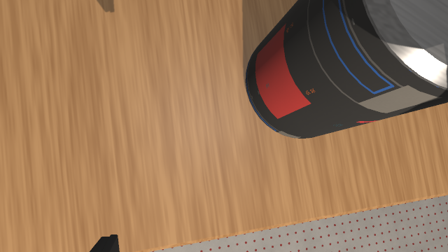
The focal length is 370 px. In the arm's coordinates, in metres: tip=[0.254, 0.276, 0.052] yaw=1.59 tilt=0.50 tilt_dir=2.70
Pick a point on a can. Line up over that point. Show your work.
Can: pixel (349, 64)
Where the gripper would land: (219, 214)
Error right in the image ≈ 0.022 m
Error up in the image ≈ 0.055 m
Image right, in the arm's axes = (cos(yaw), sin(yaw)) = (cos(1.59), sin(1.59)) = (-0.019, 1.000)
Image up, in the arm's axes = (-sin(yaw), cos(yaw)) = (-1.000, -0.019)
Move = error right · image right + error up · image up = 0.022 · (-0.019, 1.000) + 0.055 · (-1.000, -0.019) = (-0.055, 0.021) m
Target = tip + move = (0.254, 0.276) + (-0.055, 0.021) = (0.199, 0.297) m
Length of the move = √((-0.055)² + 0.021²) = 0.059 m
Lined up before the move (within 0.02 m)? 0.059 ≥ 0.02, so no
